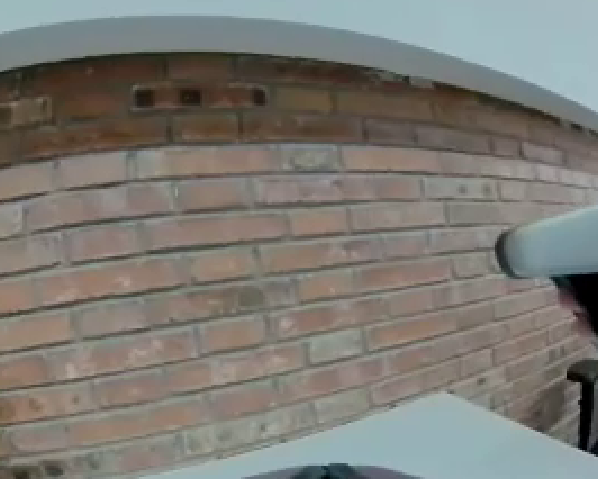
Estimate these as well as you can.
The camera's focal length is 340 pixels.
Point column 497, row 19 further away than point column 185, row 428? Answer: Yes
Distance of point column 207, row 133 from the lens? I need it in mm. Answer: 563 millimetres
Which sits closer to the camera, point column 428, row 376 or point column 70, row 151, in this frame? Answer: Point column 70, row 151
